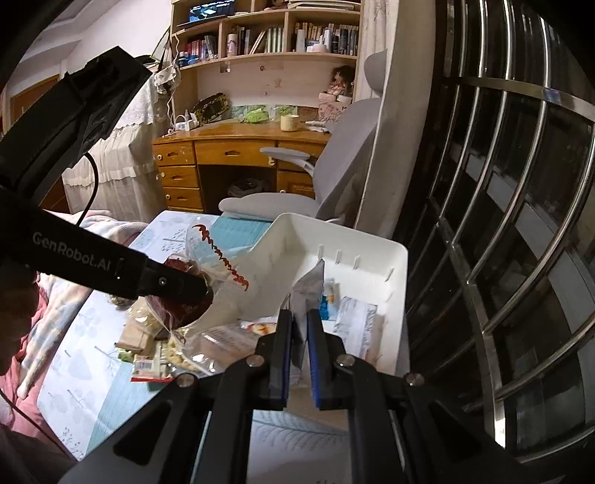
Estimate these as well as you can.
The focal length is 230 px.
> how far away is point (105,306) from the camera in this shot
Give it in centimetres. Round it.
around 34 centimetres
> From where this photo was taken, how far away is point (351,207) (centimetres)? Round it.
around 68 centimetres
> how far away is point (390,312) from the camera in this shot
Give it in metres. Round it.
around 0.34 metres
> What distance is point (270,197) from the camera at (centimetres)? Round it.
around 104 centimetres
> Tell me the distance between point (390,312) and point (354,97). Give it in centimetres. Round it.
around 114 centimetres
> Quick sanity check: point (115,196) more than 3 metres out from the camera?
no
